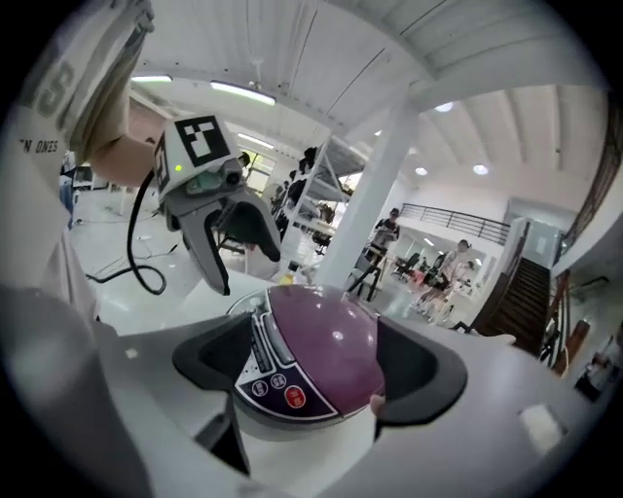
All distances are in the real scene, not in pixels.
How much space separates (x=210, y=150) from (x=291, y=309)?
0.230 meters

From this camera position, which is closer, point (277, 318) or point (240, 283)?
point (277, 318)

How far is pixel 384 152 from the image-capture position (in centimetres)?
108.7

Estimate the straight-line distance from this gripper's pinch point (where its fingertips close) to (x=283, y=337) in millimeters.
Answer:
94

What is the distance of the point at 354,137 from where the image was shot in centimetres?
217.8

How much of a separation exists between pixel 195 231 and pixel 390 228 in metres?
3.299

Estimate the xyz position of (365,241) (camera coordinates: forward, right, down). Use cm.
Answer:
(131.8, 46.5, -3.2)

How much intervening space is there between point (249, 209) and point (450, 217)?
6.496 metres

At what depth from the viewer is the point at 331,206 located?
10.852 feet

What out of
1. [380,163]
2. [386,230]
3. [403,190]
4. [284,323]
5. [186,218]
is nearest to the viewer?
[186,218]

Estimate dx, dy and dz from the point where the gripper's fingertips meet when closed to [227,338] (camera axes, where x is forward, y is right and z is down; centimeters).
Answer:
(-5.2, -3.4, -1.0)

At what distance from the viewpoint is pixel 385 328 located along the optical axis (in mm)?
67

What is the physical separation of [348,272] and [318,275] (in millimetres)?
301

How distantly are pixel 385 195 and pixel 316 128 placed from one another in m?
2.653

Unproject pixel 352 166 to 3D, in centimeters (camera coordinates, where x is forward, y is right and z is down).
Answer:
(163.7, 45.6, -96.2)

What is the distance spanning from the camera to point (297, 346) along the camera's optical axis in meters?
0.157

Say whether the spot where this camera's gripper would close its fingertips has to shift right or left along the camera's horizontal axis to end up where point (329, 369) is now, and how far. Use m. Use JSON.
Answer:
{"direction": "right", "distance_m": 0.022}

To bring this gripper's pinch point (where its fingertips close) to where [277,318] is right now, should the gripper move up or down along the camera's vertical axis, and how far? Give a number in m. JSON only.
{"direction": "down", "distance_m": 0.052}

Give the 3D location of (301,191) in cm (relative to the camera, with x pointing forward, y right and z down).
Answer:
(132.2, -13.5, -50.9)

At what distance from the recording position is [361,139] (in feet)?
6.962

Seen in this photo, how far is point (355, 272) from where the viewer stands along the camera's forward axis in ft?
4.925

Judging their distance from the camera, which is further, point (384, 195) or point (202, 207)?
point (384, 195)

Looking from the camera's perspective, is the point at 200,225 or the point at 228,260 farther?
the point at 228,260

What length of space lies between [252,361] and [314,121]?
312.1 centimetres

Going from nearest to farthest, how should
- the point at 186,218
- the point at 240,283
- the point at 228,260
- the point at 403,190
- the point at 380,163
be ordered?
the point at 186,218, the point at 240,283, the point at 380,163, the point at 228,260, the point at 403,190

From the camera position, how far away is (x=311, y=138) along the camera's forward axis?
320.1cm

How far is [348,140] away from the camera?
2.344 m
